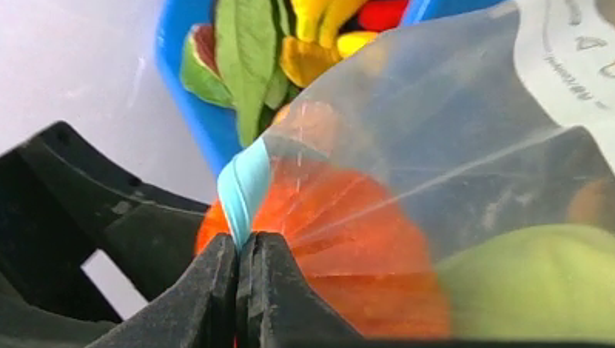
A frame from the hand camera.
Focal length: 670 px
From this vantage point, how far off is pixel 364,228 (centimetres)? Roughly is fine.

17 centimetres.

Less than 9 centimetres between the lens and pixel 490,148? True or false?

false

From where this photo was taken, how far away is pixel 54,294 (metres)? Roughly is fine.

That's 0.22 metres.

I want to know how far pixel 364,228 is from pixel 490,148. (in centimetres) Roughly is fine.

It comes to 5 centimetres.

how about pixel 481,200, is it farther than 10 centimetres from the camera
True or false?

true

